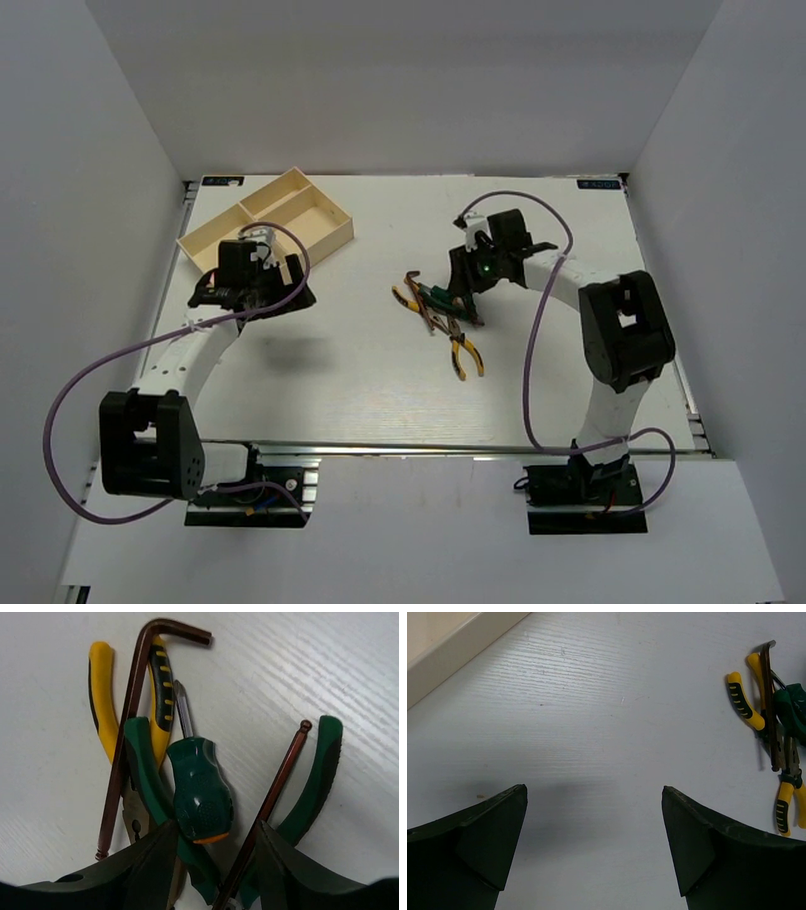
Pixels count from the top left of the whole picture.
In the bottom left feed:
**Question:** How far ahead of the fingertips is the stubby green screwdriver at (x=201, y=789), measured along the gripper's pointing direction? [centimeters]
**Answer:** 1.7 cm

